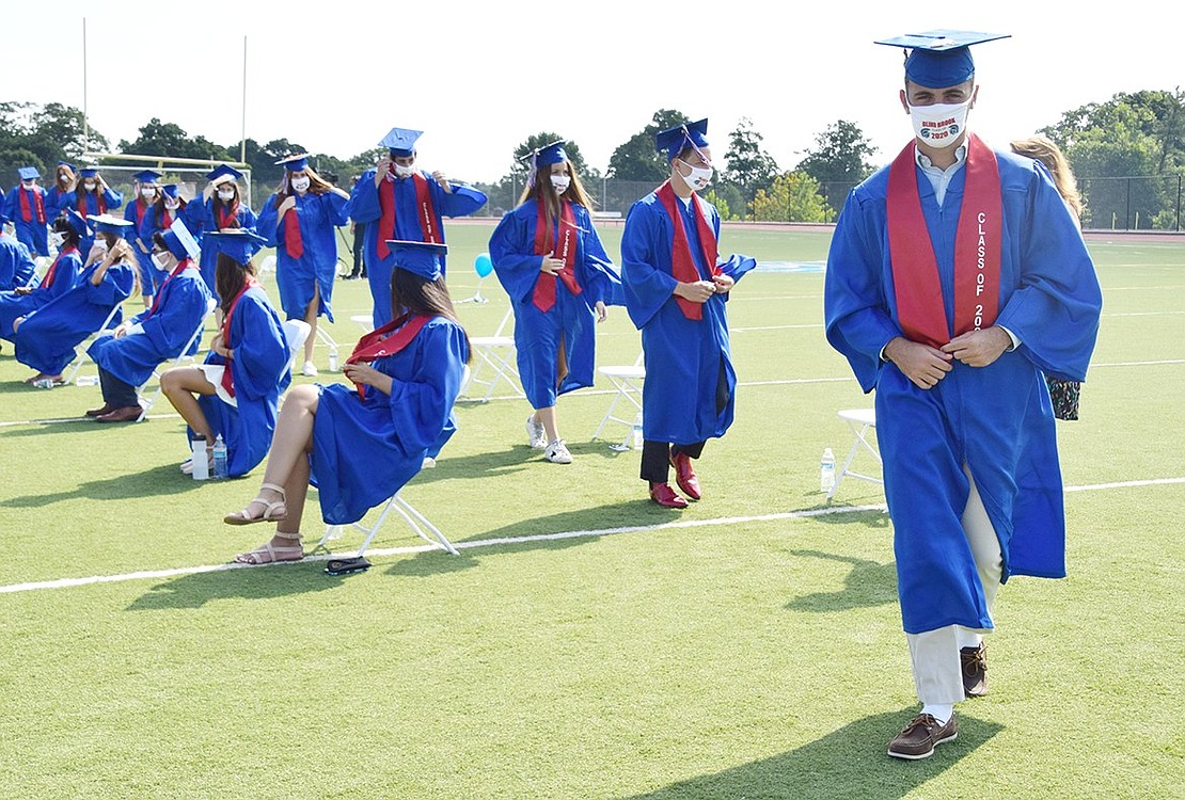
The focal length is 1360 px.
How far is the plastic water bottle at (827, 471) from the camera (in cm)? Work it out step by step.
Edge pixels: (828, 448), (827, 494)
Actual size ≈ 27.2 cm
Size in the image = √((828 − 827)² + (494 − 448)²) = 46 px
Depth = focal length × actual size / size in the image = 1360 × 27.2 / 46 = 804.2 cm
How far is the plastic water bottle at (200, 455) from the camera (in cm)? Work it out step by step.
Edge pixels: (200, 435), (200, 480)
Actual size ≈ 27.8 cm
Size in the image = 480 − 435 = 45 px
Depth = focal length × actual size / size in the image = 1360 × 27.8 / 45 = 840.2 cm
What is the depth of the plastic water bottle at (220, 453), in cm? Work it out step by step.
Edge pixels: (219, 433), (221, 479)
Actual size ≈ 28.9 cm
Size in the image = √((221 − 219)² + (479 − 433)²) = 46 px
Depth = focal length × actual size / size in the image = 1360 × 28.9 / 46 = 854.4 cm
